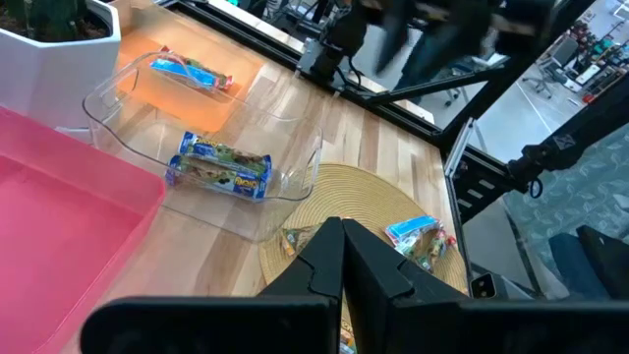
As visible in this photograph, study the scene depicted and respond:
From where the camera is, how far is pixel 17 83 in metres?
0.32

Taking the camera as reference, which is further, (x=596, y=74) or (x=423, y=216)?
(x=596, y=74)

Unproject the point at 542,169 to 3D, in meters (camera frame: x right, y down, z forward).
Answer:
(0.597, -0.026, 0.836)

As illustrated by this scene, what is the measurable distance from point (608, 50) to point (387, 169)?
5179 millimetres

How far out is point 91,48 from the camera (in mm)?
333

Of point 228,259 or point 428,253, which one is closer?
point 228,259

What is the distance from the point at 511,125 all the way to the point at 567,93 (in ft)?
4.75

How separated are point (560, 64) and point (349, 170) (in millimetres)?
5379

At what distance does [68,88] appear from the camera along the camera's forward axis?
346mm

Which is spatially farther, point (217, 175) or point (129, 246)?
point (217, 175)

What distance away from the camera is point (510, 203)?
2.83m

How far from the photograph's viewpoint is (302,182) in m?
0.52

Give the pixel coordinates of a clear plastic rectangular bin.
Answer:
(125,95)

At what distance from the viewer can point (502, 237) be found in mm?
2489

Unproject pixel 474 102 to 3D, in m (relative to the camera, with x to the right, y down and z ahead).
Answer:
(0.385, -0.188, 0.774)

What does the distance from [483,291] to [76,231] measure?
21.97 inches

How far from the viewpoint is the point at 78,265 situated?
0.31 m

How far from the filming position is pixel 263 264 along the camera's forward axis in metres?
0.40
